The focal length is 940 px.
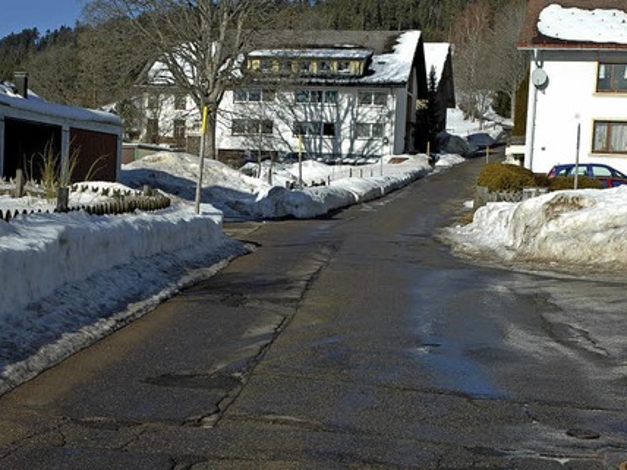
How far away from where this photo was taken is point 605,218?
62.0ft

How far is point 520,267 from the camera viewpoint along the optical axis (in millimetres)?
18197

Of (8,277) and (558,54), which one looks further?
(558,54)

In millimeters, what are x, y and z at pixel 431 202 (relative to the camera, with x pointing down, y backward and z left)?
(-1394, -40656, -5099)

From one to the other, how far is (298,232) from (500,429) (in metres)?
19.6

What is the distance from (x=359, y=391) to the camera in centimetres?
734

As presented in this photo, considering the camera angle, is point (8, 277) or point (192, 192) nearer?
point (8, 277)

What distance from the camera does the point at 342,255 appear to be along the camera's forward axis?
19.0 m

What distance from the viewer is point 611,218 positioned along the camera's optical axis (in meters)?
18.8

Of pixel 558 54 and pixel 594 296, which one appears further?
pixel 558 54

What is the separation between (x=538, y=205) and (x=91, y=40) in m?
31.2

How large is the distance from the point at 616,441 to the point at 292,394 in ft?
7.75

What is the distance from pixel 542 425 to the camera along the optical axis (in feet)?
21.5

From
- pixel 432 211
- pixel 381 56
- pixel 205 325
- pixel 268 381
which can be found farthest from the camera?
pixel 381 56

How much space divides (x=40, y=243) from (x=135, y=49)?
36.3 metres

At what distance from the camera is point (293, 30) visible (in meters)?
50.7

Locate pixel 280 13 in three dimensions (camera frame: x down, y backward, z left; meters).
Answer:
(-10.67, -45.20, 1.59)

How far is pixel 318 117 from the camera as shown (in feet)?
222

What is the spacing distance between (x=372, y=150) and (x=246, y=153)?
9256 mm

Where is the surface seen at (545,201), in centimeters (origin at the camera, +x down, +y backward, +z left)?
(-74, -2056, -507)

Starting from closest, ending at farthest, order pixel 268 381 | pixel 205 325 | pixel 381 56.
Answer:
pixel 268 381
pixel 205 325
pixel 381 56

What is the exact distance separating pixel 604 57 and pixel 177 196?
18417mm

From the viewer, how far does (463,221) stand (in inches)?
1168
